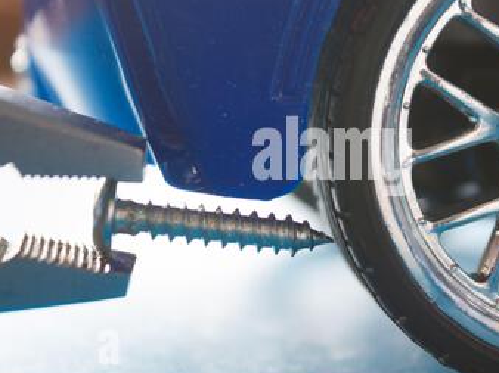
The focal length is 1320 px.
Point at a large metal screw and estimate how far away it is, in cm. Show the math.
Position in the image: (198, 226)
Edge pixels: (95, 214), (331, 241)
Span in pixels = sqrt((331 - 95)^2 + (241 - 214)^2) = 238 px
Real span ≈ 1.7 cm
Distance from the camera = focal length * real span / span in pixels = 1320 * 1.7 / 238 = 9.4 cm
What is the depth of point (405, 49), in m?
0.089
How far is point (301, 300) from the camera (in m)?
0.113
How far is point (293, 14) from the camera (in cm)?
8.7
